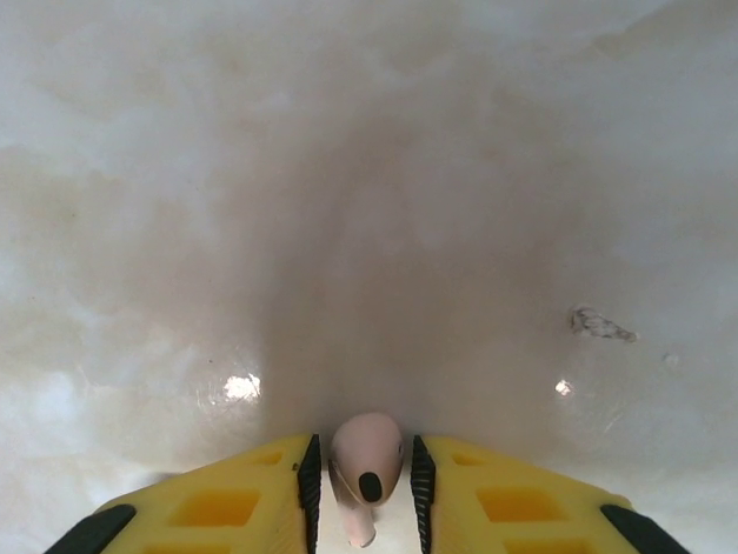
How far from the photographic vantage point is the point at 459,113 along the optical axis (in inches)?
2.86

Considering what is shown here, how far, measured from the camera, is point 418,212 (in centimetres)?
7.8

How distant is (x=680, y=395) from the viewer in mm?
81

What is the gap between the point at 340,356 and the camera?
0.087 metres

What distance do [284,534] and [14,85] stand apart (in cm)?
8.6

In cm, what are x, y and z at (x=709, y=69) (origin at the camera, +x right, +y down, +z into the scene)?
(4.9, -3.0, 6.7)

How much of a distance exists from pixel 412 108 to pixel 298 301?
0.127 ft

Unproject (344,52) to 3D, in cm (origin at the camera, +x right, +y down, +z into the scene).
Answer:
(-0.4, -3.5, 7.2)

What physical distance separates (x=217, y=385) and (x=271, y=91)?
0.186ft

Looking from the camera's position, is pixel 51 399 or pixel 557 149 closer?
pixel 557 149

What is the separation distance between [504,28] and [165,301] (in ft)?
0.246

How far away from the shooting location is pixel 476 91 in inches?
2.81

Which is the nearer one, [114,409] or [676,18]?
[676,18]

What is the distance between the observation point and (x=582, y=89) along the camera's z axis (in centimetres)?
6.9

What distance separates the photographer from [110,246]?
0.283ft

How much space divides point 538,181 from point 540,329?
0.026m

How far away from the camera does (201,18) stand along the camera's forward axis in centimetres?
7.3

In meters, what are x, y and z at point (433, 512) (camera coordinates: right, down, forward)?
(0.010, 0.038, 0.074)

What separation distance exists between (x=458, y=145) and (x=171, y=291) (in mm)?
59

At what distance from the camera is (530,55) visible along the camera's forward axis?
0.069m

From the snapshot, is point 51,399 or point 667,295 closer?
point 667,295
